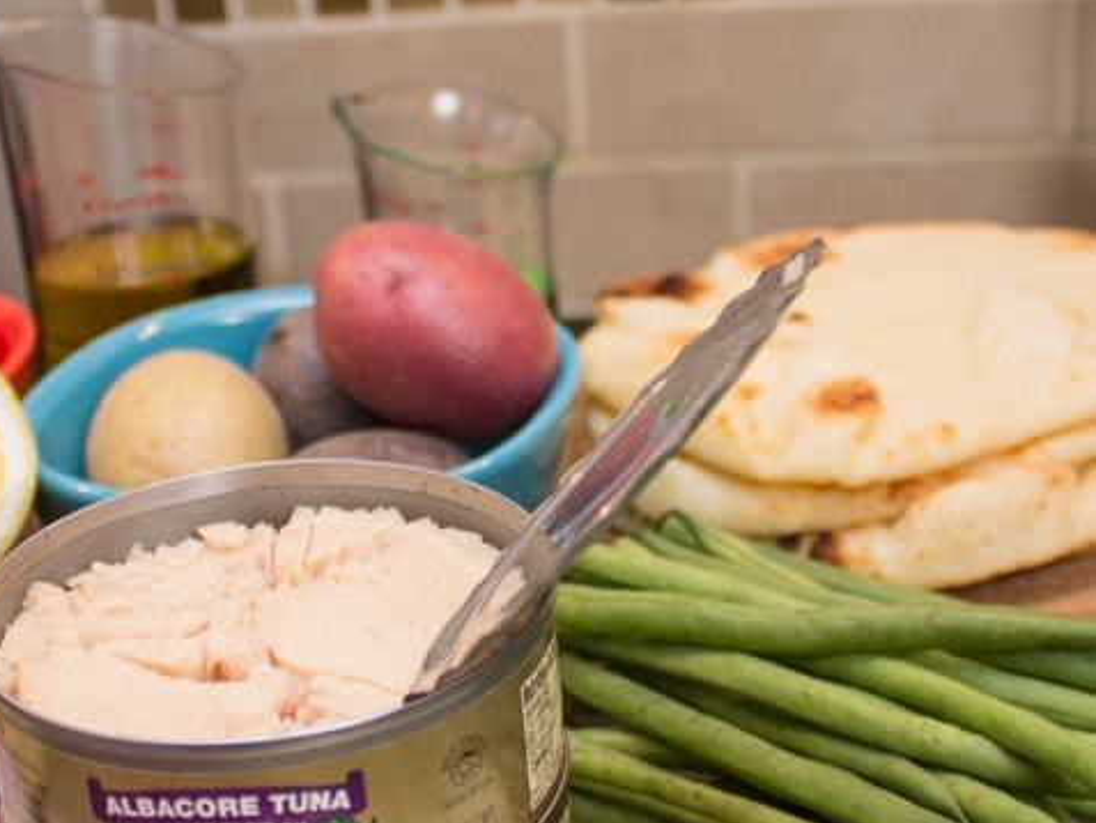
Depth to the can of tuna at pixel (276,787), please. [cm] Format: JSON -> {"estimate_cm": 46.7}
